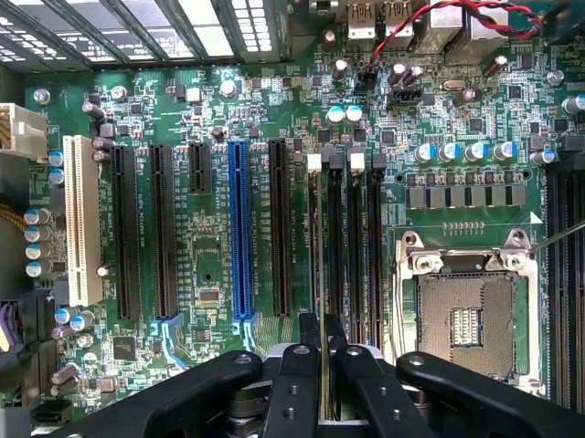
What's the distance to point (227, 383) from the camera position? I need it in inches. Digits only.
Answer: 4
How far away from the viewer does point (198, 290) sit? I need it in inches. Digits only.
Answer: 8
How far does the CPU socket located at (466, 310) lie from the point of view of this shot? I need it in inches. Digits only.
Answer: 7
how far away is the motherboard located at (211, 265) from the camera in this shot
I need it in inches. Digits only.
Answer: 8
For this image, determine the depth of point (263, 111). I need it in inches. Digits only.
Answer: 7
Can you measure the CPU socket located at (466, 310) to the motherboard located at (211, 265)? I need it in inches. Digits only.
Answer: 5
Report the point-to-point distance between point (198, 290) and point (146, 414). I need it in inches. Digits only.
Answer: 5
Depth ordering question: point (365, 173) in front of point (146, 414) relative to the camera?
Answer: no
